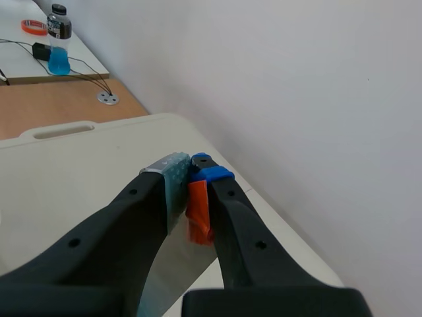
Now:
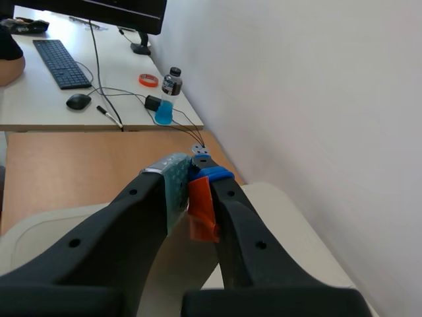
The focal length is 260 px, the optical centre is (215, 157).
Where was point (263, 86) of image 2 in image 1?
[160, 20]
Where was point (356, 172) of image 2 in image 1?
[250, 91]
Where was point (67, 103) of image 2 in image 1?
out of view
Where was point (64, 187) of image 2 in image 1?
out of view
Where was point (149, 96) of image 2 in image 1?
[36, 44]
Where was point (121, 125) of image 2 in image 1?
[5, 78]
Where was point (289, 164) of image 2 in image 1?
[195, 96]
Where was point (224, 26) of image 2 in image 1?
out of view
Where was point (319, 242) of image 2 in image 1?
[220, 157]
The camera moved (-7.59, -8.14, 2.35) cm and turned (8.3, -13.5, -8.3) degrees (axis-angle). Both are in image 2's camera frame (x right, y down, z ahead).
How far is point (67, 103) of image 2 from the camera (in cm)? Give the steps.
In image 1: out of view, so can't triangulate
Depth ~ 89.3 cm
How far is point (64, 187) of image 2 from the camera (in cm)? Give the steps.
In image 1: out of view, so can't triangulate
Depth ~ 68.7 cm
